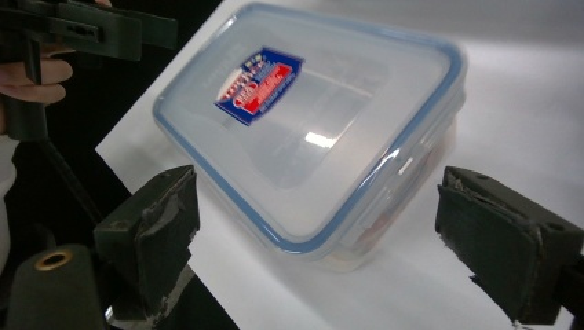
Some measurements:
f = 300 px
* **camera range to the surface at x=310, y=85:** 16.0 centimeters
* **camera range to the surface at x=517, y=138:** 16.7 centimeters
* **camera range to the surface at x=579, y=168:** 14.8 centimeters
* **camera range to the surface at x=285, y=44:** 18.7 centimeters
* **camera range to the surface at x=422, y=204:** 17.4 centimeters
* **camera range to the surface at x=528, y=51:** 18.7 centimeters
